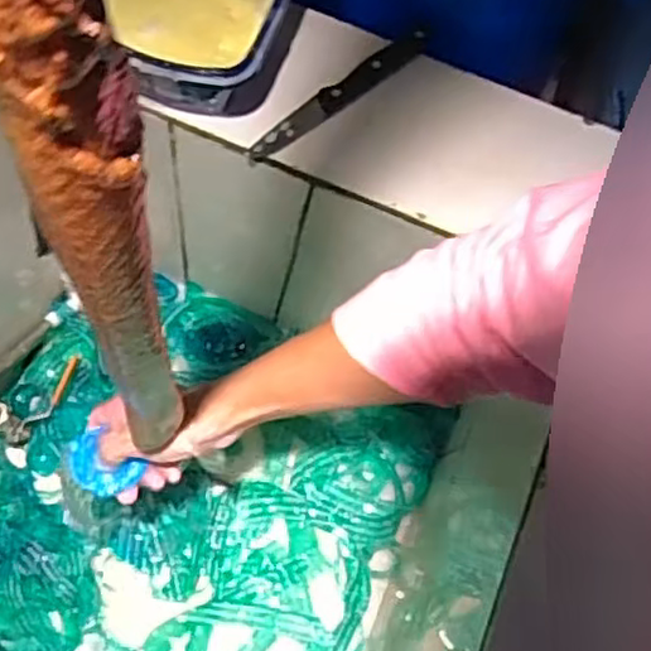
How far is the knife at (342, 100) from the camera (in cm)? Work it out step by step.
Edge pixels: (248, 156), (424, 36)
Actual span across the view ≈ 16.0 cm
Apparent span = √((424 - 248)² + (156 - 36)²) = 213 px
Focal length ≈ 800 px
Distance = focal length · actual span / apparent span = 800 · 16.0 / 213 = 60.1 cm
